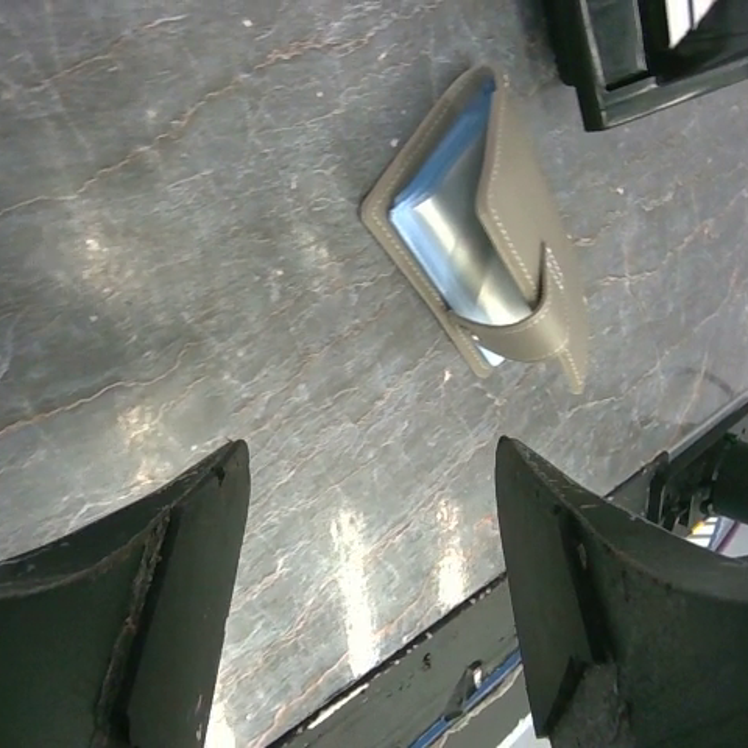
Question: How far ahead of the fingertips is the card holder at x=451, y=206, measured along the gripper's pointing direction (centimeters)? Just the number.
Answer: 9.7

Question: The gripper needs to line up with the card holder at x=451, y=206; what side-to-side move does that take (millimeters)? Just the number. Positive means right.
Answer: 27

